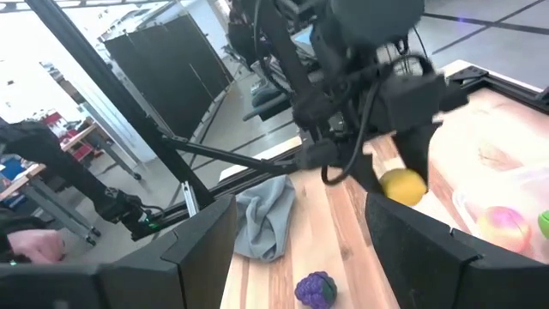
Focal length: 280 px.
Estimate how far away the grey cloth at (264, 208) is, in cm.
58.5
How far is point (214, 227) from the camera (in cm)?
7.9
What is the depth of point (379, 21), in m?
0.204
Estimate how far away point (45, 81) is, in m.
3.834
